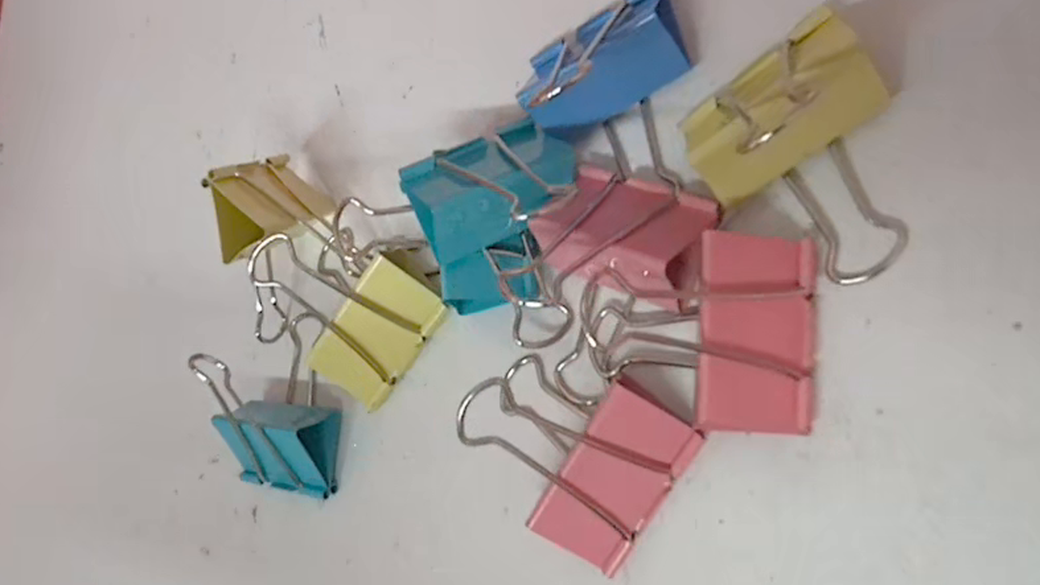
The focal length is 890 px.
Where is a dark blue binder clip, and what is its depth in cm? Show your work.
Pixel: (615, 60)
Edges: (527, 115), (677, 21)
Apparent size = sqrt((677 - 527)^2 + (115 - 21)^2) = 177 px
Actual size ≈ 5.5 cm
Depth = focal length * actual size / apparent size = 890 * 5.5 / 177 = 27.7 cm
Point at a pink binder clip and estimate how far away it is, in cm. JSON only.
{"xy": [632, 450], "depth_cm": 27.2}
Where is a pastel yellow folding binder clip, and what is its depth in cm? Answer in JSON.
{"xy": [262, 197], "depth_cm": 35.2}
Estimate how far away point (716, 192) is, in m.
0.27
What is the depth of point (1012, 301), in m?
0.23
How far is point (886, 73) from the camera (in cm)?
25.2
